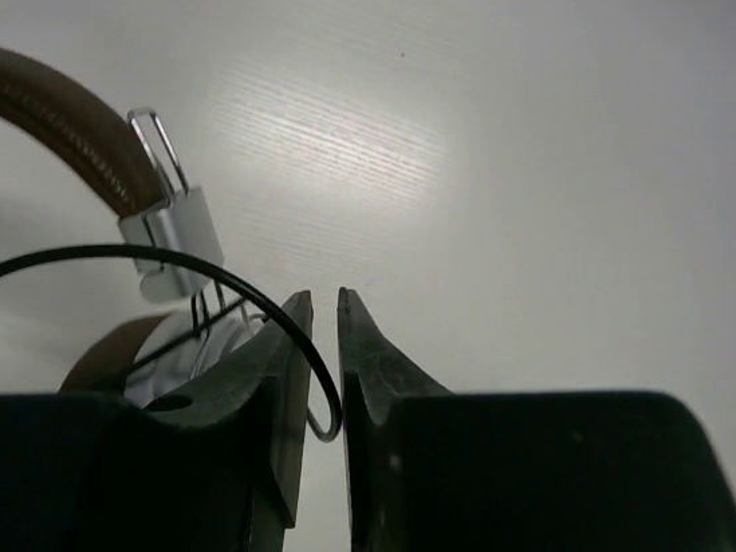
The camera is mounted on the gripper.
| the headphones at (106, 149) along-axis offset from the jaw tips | 3.2 cm |
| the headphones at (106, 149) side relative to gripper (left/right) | left |
